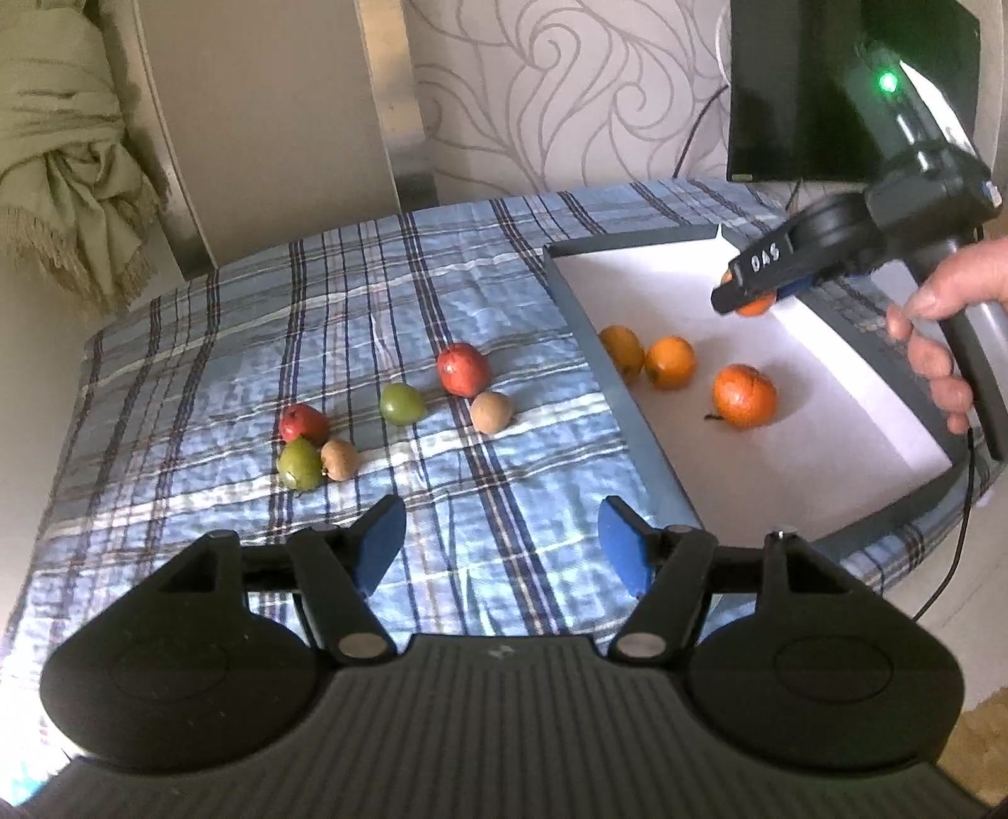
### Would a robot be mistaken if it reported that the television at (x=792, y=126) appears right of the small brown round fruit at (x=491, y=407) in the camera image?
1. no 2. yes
1. no

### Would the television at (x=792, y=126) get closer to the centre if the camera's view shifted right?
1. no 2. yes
2. yes

